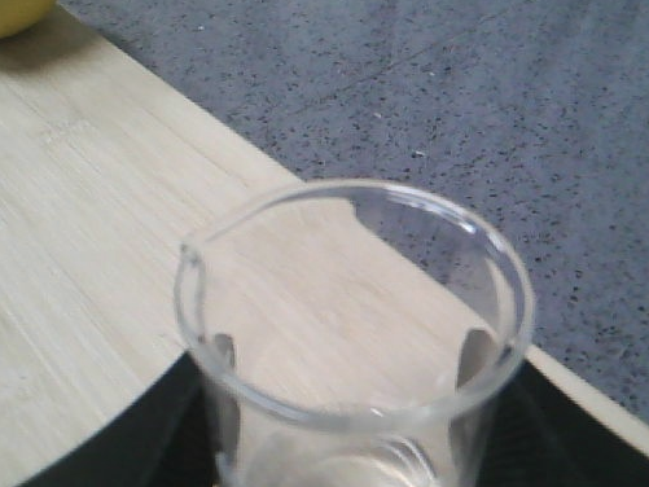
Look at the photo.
| the spot at pixel (249, 191) z-depth | 0.21 m. |
| farther target (the spot at pixel (606, 345), the spot at pixel (546, 226)) | The spot at pixel (546, 226). |
| camera-to-spot at pixel (641, 26) distance | 0.35 m. |
| camera-to-spot at pixel (351, 135) distance | 0.27 m. |
